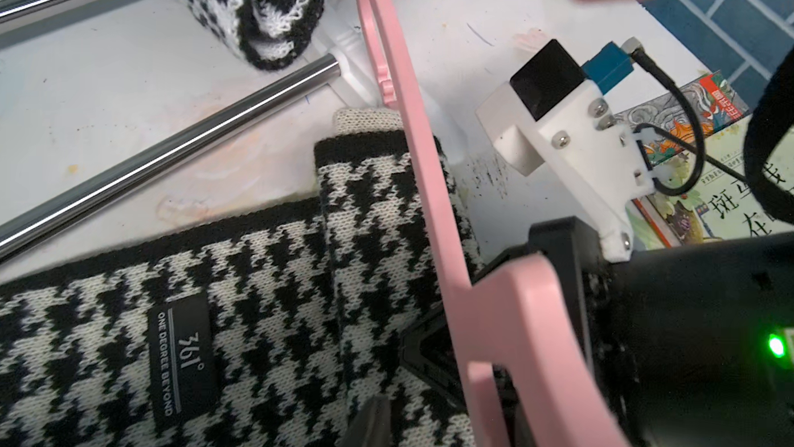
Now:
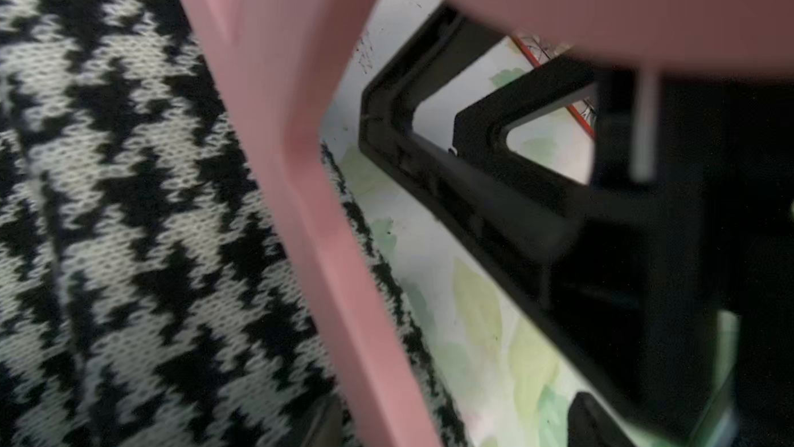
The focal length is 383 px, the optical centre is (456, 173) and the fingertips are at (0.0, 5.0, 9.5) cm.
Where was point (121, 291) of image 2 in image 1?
[366, 355]
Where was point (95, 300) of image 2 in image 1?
[354, 358]
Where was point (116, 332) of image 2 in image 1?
[361, 378]
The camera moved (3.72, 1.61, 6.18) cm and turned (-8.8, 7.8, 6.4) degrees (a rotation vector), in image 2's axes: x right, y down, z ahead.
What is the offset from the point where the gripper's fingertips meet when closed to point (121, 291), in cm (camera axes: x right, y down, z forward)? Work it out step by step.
In image 1: (366, 355)
Lens distortion: small
Corrected for the turn = (366, 355) rotated by (8.8, -7.8, -6.4) degrees = (334, 304)
Parallax in x = 334 − 121 = 213 px
Pixels from centre = 334 − 456 = -122 px
Depth = (focal length × move right − pixels from centre × move ahead) ÷ parallax = (383 × 3.72 − (-122) × 6.18) ÷ 213 = (1424.76 − (-753.96)) ÷ 213 = 2178.72 ÷ 213 = 10.2 cm
Right of the camera ≈ -8.9 cm
Down from the camera ≈ 2.9 cm
Offset = (right, down, depth) − fingertips = (-8.9, 2.9, 10.2) − (0.0, 5.0, 9.5) = (-8.9, -2.1, 0.7) cm
Between the fingers? no
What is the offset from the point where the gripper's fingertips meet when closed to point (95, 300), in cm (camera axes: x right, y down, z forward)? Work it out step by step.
In image 1: (354, 358)
Lens distortion: small
Corrected for the turn = (354, 358) rotated by (8.8, -7.8, -6.4) degrees = (322, 309)
Parallax in x = 322 − 95 = 227 px
Pixels from centre = 322 − 456 = -134 px
Depth = (focal length × move right − pixels from centre × move ahead) ÷ parallax = (383 × 3.72 − (-134) × 6.18) ÷ 227 = (1424.76 − (-828.12)) ÷ 227 = 2252.88 ÷ 227 = 9.9 cm
Right of the camera ≈ -9.4 cm
Down from the camera ≈ 3.0 cm
Offset = (right, down, depth) − fingertips = (-9.4, 3.0, 9.9) − (0.0, 5.0, 9.5) = (-9.4, -2.0, 0.4) cm
Between the fingers? no
